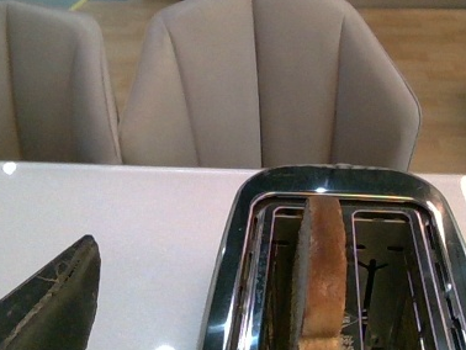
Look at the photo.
How far must the end effector travel sideways and vertically to aim directly at the chrome-topped toaster at x=224, y=339? -> 2.6 cm left, 14.1 cm down.
my fingertips and the bread at x=318, y=307, less than 6.5 cm apart? -> No.
